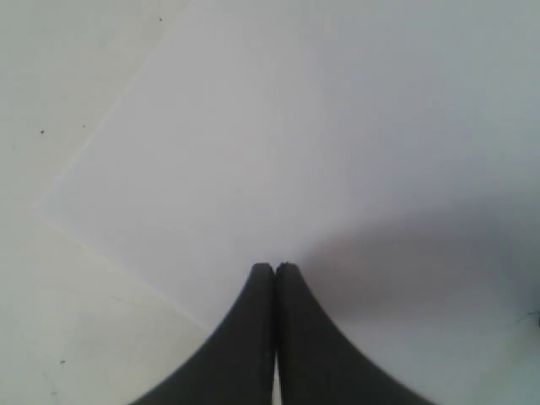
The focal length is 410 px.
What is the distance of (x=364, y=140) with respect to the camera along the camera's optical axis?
5.44 inches

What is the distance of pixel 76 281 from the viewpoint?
131mm

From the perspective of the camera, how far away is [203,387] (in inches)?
2.46

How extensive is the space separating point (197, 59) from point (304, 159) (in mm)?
49

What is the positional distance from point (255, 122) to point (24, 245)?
0.082 metres

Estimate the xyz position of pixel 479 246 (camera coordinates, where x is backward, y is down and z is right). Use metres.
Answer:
(-0.136, 0.020, 0.068)

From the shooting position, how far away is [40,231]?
0.132 meters

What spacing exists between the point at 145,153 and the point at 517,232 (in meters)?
0.124

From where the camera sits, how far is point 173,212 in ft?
0.439

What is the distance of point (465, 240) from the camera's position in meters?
0.136

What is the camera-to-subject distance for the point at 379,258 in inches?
5.28

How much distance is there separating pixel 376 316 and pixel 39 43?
0.462 feet

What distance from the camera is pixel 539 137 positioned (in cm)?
14.0

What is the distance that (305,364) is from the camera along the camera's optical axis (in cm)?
7.0

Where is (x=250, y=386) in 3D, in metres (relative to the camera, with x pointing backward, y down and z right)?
(-0.063, 0.030, -0.003)

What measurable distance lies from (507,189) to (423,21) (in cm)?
6.3

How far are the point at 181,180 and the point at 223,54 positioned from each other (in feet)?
0.146

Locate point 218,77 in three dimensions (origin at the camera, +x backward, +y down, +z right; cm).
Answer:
(-13.9, -3.6, -1.7)
